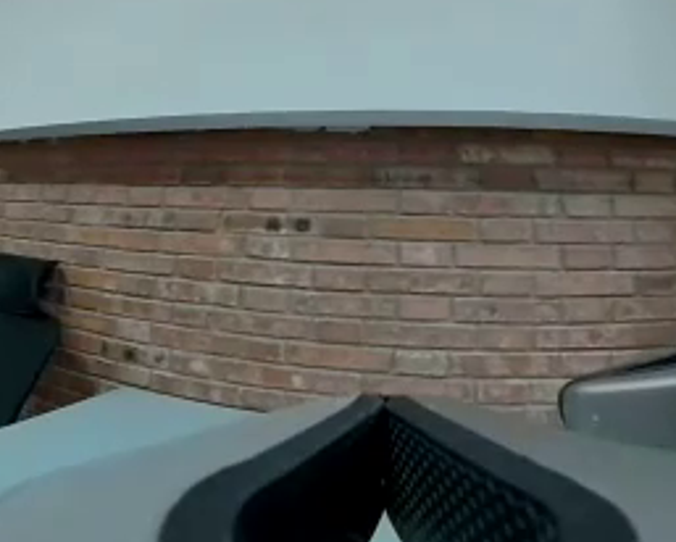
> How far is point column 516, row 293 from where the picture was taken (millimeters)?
About 791 mm from the camera.
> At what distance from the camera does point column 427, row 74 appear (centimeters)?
It's about 69.7 cm away.
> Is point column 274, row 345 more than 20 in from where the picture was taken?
Yes
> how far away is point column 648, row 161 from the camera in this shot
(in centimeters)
It's roughly 71.9 cm from the lens.
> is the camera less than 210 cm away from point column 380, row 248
Yes
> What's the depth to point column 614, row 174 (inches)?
29.1 in, roughly.
